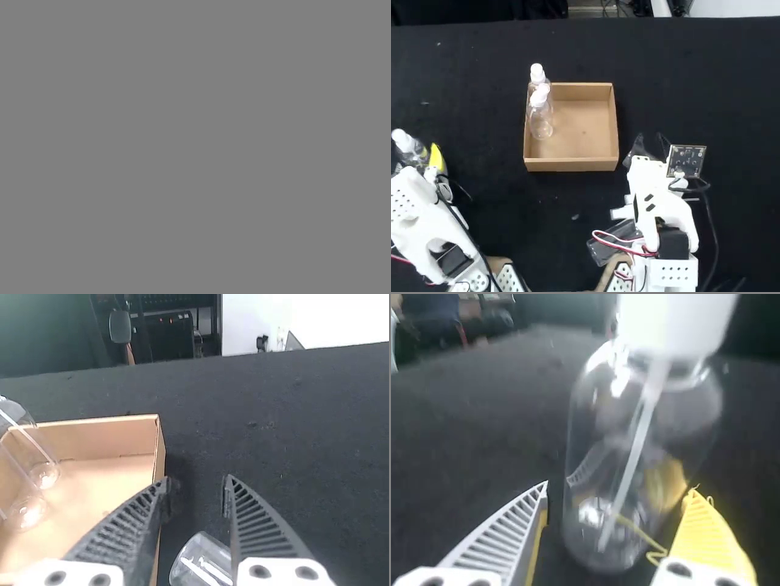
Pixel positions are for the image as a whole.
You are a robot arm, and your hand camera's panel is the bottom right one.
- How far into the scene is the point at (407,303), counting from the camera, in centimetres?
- Around 158.7 centimetres
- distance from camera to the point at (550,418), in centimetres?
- Around 24.9 centimetres
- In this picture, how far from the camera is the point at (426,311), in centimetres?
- Around 163.3 centimetres
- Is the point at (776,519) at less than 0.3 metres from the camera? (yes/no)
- Yes
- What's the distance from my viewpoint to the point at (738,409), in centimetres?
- Around 25.8 centimetres
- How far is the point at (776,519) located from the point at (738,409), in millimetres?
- Around 135 millimetres
